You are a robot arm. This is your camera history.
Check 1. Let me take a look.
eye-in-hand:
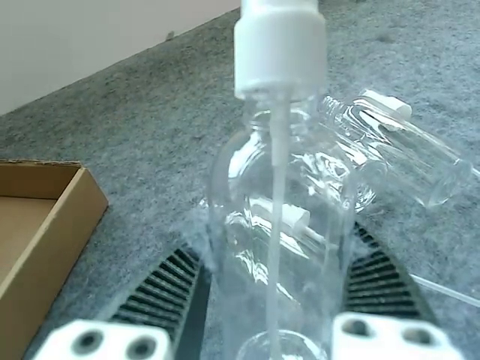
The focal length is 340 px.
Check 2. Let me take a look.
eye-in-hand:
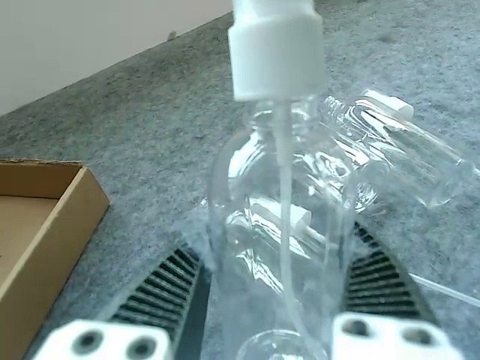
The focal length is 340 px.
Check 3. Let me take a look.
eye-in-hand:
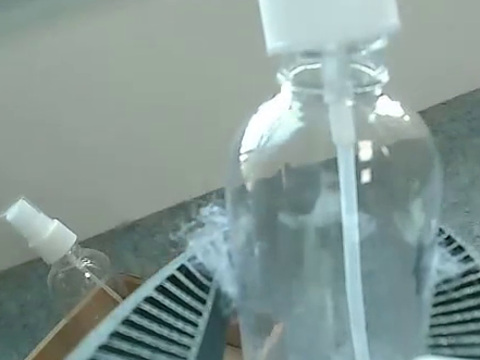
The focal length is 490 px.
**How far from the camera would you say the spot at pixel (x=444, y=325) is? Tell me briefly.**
Close to 9.2 cm.

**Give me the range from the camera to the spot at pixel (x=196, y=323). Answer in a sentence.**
It's roughly 10.2 cm from the lens.

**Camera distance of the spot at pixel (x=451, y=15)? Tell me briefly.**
Approximately 47.9 cm.

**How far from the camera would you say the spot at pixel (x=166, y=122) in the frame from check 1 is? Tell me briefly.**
Roughly 32.8 cm.

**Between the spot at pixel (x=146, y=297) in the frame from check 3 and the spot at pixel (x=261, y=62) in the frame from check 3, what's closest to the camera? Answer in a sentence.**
The spot at pixel (x=146, y=297) in the frame from check 3 is closest.

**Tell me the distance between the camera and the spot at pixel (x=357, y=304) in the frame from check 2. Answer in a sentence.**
That's 8.9 cm.

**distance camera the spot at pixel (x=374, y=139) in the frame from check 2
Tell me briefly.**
26.5 cm or so.

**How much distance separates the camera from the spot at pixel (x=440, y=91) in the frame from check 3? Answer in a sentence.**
The spot at pixel (x=440, y=91) in the frame from check 3 sits about 51.9 cm away.

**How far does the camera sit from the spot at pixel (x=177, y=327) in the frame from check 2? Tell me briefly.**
8.8 cm or so.

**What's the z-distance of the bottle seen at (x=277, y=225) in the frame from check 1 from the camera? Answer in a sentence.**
It's roughly 10.8 cm from the lens.

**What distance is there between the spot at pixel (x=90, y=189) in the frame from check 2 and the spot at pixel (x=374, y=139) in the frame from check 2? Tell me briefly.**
Just about 21.5 cm.

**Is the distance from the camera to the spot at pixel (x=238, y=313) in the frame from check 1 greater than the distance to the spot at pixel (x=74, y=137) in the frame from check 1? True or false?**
false

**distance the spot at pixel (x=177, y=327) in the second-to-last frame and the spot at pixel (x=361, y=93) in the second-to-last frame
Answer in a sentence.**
It's about 27.9 cm.

